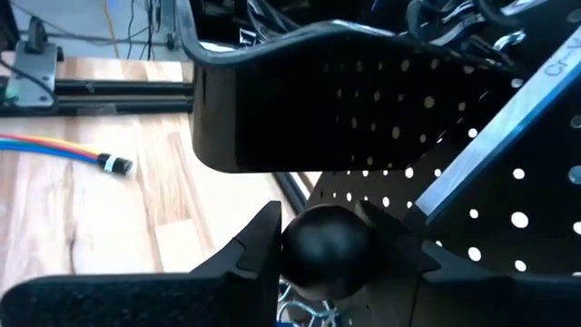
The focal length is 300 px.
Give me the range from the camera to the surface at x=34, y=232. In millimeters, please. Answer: 305 millimeters
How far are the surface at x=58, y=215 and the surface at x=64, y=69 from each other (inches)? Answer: 12.5 inches
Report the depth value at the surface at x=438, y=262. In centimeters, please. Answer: 6.2 centimeters
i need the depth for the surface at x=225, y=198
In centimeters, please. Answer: 41.4 centimeters
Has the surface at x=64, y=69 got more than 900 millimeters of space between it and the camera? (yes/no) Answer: no
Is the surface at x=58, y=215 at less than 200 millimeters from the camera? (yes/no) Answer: no
